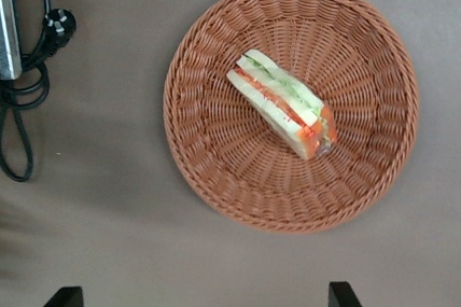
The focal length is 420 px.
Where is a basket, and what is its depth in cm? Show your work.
Location: (368, 169)
Opposite edges: (163, 106), (418, 106)
Apparent span = 418 − 163 = 255 px
Actual span ≈ 29.3 cm
Depth = focal length × actual span / apparent span = 420 × 29.3 / 255 = 48.3 cm
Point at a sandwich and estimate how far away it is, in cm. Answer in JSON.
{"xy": [282, 101], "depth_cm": 43.2}
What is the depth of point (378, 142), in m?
0.515
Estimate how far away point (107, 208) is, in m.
0.569
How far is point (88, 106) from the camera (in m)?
0.539
